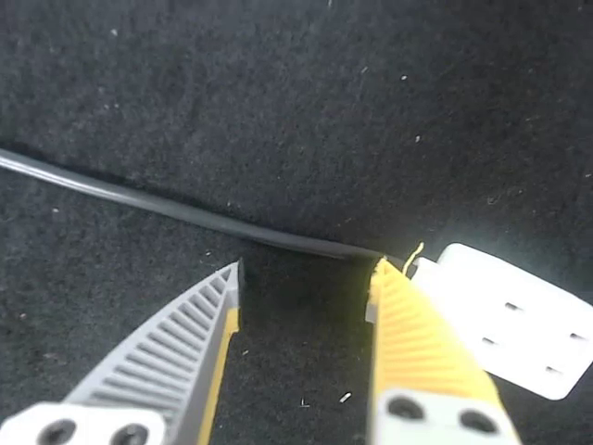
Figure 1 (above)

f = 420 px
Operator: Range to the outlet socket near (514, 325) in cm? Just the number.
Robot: 11.9
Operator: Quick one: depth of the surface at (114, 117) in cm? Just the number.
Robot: 11.2
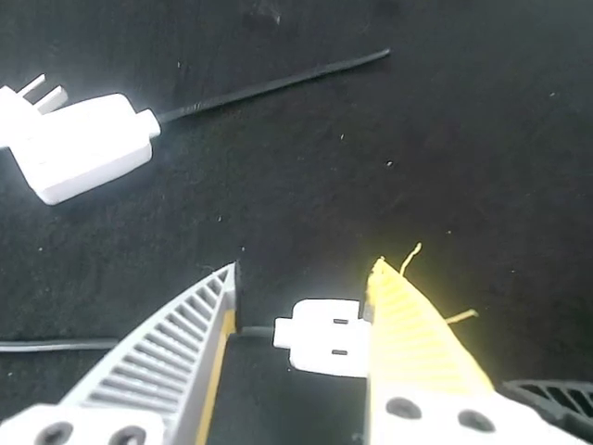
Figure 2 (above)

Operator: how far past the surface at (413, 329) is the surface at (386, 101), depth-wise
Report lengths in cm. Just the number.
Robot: 14.1
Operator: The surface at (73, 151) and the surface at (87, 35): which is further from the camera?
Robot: surface at (87, 35)
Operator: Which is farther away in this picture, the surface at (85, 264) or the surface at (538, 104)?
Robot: surface at (538, 104)
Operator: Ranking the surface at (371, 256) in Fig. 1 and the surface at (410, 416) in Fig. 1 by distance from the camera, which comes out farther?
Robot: surface at (371, 256) in Fig. 1
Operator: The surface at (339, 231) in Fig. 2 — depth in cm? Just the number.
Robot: 20.6
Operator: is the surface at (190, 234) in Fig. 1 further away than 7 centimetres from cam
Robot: yes
